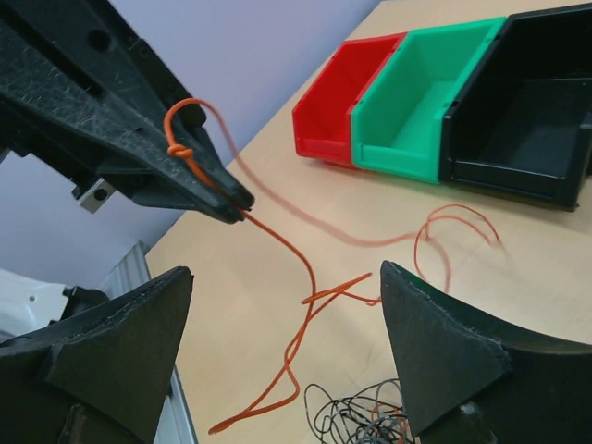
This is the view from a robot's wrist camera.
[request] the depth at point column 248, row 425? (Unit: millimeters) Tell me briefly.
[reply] Approximately 373mm.
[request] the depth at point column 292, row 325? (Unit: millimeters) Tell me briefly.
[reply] Approximately 411mm.
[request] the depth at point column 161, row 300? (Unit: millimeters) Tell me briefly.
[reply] Approximately 115mm.
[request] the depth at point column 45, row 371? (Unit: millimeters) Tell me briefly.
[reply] Approximately 63mm.
